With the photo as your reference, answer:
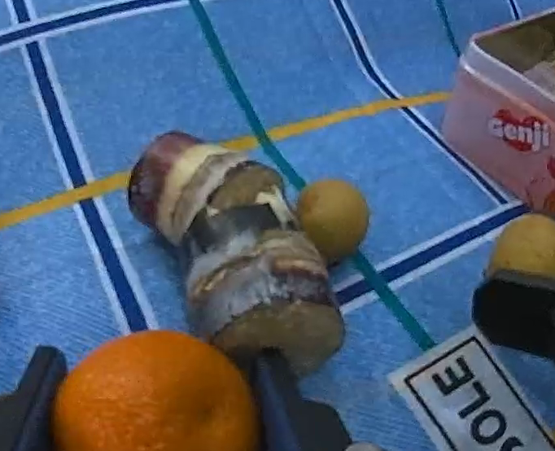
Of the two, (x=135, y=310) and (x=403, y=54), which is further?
(x=403, y=54)

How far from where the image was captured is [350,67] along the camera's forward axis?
24.5 centimetres

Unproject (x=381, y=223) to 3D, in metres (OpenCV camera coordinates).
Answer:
(0.039, -0.001, 0.184)

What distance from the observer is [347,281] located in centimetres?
16.5

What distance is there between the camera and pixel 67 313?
0.14 m

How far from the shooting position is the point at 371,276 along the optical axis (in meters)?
0.17

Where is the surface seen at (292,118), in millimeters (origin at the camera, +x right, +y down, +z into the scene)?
(8, -47, 218)

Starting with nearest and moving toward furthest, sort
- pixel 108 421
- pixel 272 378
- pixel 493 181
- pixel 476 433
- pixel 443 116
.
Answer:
1. pixel 108 421
2. pixel 272 378
3. pixel 476 433
4. pixel 493 181
5. pixel 443 116

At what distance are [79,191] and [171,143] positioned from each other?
0.159 ft

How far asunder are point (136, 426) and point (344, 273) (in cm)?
9.8

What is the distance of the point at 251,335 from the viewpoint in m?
0.12

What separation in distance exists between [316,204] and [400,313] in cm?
4.4

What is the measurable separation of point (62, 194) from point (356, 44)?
16.7 centimetres

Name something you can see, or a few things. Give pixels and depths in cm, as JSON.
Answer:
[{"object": "mottled brown-purple log", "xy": [238, 250], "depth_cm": 12.5}]

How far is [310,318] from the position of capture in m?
0.12

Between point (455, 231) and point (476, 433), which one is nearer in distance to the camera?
point (476, 433)

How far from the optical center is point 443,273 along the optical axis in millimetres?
171

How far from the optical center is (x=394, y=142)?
0.22m
